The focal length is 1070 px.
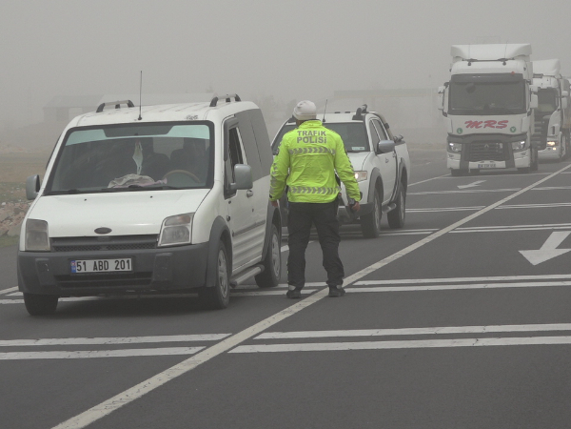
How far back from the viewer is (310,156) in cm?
1027

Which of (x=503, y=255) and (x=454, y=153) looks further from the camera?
(x=454, y=153)

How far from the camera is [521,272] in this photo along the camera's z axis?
11778 mm

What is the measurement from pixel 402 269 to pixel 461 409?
6609mm

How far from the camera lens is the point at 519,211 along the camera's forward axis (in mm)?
20608

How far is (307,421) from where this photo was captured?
5592 mm

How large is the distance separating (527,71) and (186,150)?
91.4ft

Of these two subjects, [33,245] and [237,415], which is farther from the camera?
[33,245]

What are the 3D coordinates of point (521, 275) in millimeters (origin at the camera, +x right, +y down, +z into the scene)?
(2520, 647, 11535)

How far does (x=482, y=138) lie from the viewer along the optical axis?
36.5 meters

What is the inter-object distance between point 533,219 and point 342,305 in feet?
31.4

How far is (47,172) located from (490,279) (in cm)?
465

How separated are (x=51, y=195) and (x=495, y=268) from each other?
511cm

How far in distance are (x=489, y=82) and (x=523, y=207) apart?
14556mm

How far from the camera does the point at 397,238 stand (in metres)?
16.2

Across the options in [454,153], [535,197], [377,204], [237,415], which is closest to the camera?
[237,415]

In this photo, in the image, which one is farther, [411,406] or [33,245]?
[33,245]

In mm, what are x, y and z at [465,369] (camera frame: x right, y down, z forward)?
(1136, 975, 6789)

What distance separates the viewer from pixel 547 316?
8756mm

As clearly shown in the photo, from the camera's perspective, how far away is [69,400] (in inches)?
246

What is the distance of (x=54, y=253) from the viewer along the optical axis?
931 centimetres

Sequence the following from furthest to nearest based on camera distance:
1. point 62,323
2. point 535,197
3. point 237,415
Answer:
point 535,197 > point 62,323 > point 237,415

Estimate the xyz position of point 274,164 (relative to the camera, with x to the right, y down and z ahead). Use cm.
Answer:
(-11, -48, 1042)
